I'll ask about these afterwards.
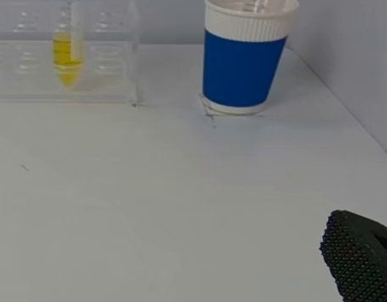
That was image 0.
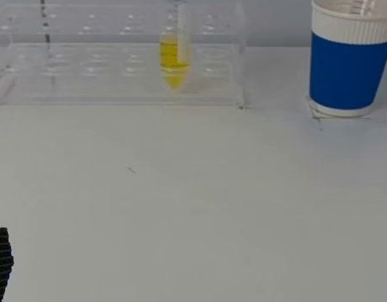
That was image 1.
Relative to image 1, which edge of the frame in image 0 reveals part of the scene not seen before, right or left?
right
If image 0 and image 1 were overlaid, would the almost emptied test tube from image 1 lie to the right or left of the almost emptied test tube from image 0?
right
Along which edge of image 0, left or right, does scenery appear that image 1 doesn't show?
right
